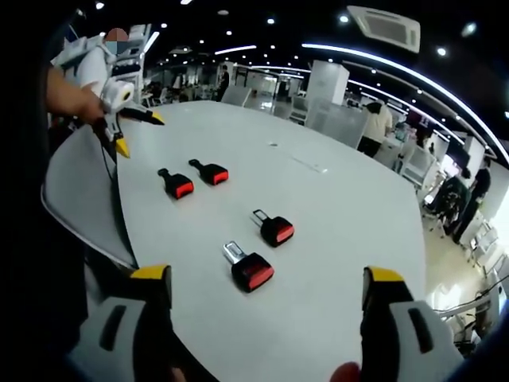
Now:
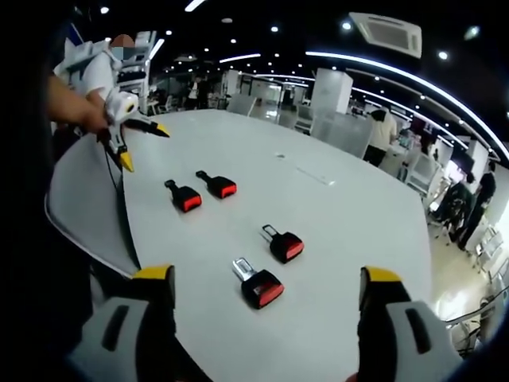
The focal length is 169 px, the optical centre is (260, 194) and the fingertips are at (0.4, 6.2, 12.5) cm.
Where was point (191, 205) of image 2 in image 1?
[183, 192]
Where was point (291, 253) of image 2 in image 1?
[281, 237]
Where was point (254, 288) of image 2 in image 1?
[243, 270]
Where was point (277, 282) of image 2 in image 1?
[267, 264]
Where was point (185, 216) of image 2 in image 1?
[177, 203]
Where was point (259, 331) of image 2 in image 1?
[250, 315]
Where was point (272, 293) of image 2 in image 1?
[262, 275]
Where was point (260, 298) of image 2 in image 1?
[250, 280]
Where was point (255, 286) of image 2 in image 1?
[245, 268]
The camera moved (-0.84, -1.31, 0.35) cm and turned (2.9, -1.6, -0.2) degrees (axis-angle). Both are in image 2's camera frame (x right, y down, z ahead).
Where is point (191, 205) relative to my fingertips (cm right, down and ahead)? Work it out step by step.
In image 1: (183, 192)
Lens distortion: small
With the camera's turn undone = (183, 192) rotated by (-2.9, 1.6, 0.2) degrees = (189, 200)
Disparity in y = 200 − 205 = -5 px, too small to triangulate
Depth ≈ 34.0 cm
Right of the camera ≈ -14.8 cm
Down from the camera ≈ 2.4 cm
From the fingertips = (right, down, depth) − fingertips = (-14.8, 2.4, 34.0) − (0.4, 6.2, 12.5) = (-15.2, -3.8, 21.5) cm
Would closing now pinch that exact spot? no
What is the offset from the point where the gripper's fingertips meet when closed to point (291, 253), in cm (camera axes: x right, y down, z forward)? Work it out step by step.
In image 1: (281, 237)
Lens distortion: small
With the camera's turn undone = (281, 237) rotated by (-2.9, 1.6, 0.2) degrees = (286, 247)
Disparity in y = 247 − 253 = -6 px, too small to triangulate
Depth ≈ 27.0 cm
Right of the camera ≈ 5.3 cm
Down from the camera ≈ 10.0 cm
From the fingertips = (right, down, depth) − fingertips = (5.3, 10.0, 27.0) − (0.4, 6.2, 12.5) = (4.9, 3.8, 14.5) cm
Would closing now pinch that exact spot? no
